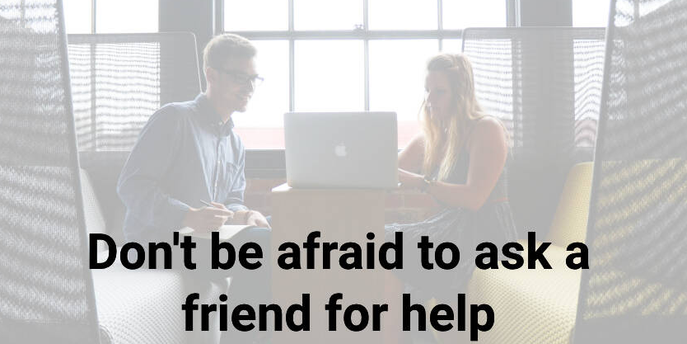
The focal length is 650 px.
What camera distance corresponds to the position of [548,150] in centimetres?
251

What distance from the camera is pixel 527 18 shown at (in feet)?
9.96

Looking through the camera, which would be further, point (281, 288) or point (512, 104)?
point (512, 104)

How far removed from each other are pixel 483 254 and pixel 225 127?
3.20ft

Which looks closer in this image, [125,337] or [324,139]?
[125,337]

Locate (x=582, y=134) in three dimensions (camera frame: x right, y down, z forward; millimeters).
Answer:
(916, -142, 2479)

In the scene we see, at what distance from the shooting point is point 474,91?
229cm

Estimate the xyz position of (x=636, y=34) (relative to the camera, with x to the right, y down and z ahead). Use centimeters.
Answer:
(43, -20, 94)

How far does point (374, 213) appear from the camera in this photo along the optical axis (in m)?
1.90

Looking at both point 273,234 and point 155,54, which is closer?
point 273,234

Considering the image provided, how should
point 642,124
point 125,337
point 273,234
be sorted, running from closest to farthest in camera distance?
point 642,124
point 125,337
point 273,234

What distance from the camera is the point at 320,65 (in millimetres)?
3123

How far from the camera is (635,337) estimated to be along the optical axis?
3.35 ft

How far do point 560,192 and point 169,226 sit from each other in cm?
148

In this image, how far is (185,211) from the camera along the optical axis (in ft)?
6.28

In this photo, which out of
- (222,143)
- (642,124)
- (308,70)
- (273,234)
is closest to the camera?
(642,124)

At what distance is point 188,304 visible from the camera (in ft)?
5.98

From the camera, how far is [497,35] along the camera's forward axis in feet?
8.44

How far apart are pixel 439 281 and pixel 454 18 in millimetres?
1491

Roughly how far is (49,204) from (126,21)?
2298 mm

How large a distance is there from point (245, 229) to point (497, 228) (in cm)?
85

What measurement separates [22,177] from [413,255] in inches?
54.9

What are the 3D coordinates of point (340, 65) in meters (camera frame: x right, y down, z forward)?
(-0.01, -0.52, 3.12)
